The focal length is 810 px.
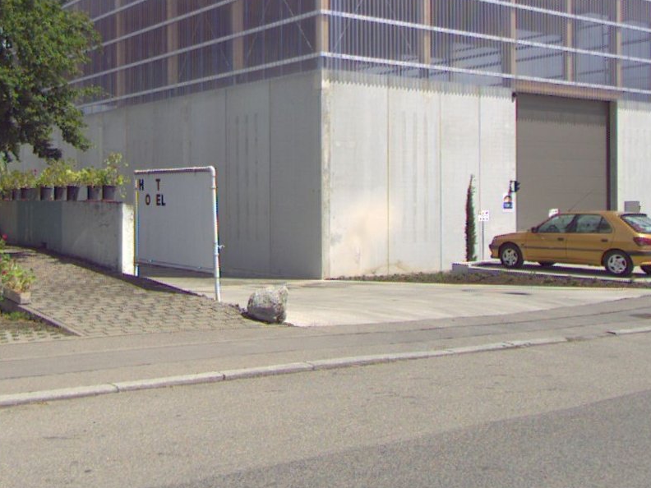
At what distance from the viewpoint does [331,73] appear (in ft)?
80.3

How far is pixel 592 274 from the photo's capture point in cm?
1868

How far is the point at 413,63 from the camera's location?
2681cm

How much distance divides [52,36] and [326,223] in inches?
512

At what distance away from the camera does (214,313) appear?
10.2 meters

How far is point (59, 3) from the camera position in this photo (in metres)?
13.6

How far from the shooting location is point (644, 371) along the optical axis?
26.9ft

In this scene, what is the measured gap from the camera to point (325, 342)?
8962mm

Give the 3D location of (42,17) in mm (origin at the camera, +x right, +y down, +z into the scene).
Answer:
(-4593, -3563, 12496)

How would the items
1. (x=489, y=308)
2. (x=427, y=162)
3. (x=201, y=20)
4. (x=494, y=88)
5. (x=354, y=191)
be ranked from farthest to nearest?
(x=201, y=20), (x=494, y=88), (x=427, y=162), (x=354, y=191), (x=489, y=308)

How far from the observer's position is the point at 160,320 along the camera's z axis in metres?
9.32

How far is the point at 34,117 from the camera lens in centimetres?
1287

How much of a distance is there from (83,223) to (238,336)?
6048 mm

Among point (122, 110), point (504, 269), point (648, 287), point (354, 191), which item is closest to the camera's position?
point (648, 287)

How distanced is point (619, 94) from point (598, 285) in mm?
20762

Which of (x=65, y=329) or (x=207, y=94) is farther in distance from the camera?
(x=207, y=94)

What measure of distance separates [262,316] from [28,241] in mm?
6914

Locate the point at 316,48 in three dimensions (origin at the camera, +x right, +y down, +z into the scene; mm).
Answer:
(-296, -5487, 23934)

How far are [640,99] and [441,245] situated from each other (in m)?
13.1

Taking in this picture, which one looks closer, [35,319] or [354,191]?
[35,319]

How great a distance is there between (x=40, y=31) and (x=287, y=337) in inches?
256

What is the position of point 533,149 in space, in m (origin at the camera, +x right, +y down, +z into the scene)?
(7.40, -3.41, 31.79)

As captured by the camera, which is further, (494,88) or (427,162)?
(494,88)
